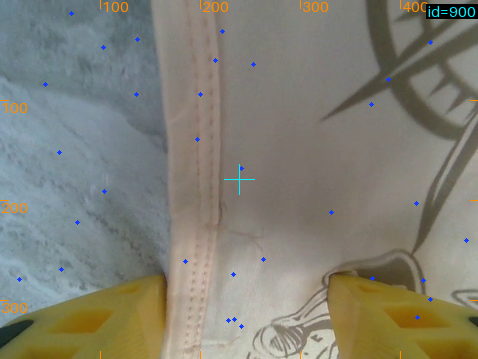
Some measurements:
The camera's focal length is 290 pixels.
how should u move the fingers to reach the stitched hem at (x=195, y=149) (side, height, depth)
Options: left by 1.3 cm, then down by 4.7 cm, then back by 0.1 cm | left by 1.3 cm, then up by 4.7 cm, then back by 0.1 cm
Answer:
left by 1.3 cm, then up by 4.7 cm, then back by 0.1 cm
